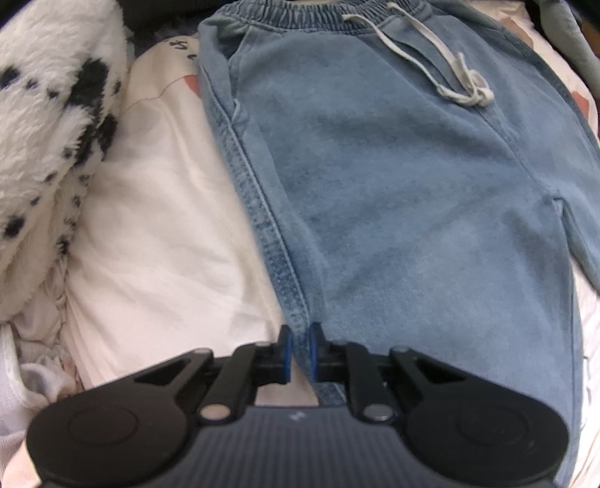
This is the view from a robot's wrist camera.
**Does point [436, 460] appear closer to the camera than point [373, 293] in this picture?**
yes

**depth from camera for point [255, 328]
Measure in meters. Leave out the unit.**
0.176

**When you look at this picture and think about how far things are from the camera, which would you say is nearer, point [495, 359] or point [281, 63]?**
point [495, 359]

